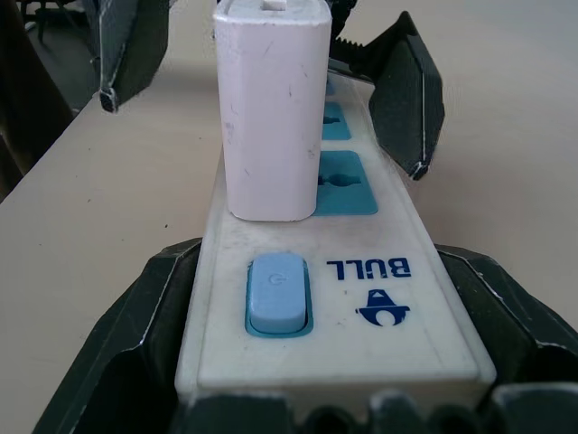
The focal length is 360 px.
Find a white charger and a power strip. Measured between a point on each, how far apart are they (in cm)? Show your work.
White charger: pixel (272, 41), depth ≈ 6.5 cm
Power strip: pixel (392, 327), depth ≈ 6.6 cm
Gap across the image ≈ 5.7 cm
Depth gap = 6.6 - 6.5 = 0.1 cm
Straight-line distance = √(gap across the image² + depth gap²) = √(5.7² + 0.1²) = 5.7 cm
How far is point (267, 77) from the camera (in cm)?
6.8
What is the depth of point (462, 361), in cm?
6.1
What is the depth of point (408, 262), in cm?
7.6
